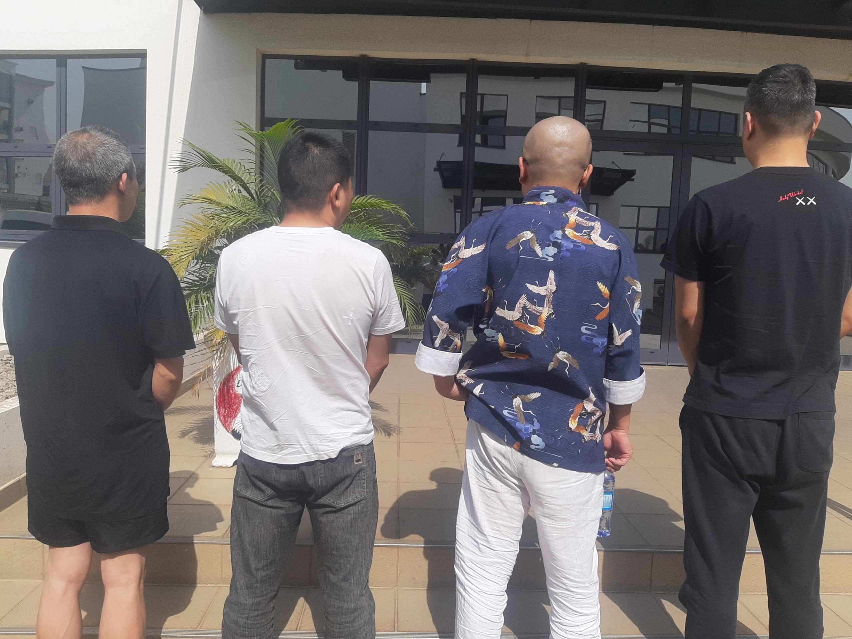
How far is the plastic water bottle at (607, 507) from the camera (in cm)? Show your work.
Endpoints: (610, 472), (603, 536)
Actual size ~ 17.1 cm
Apparent size = sqrt((610 - 603)**2 + (536 - 472)**2) = 64 px
Focal length ~ 660 px
Depth = focal length * actual size / apparent size = 660 * 17.1 / 64 = 176.3 cm
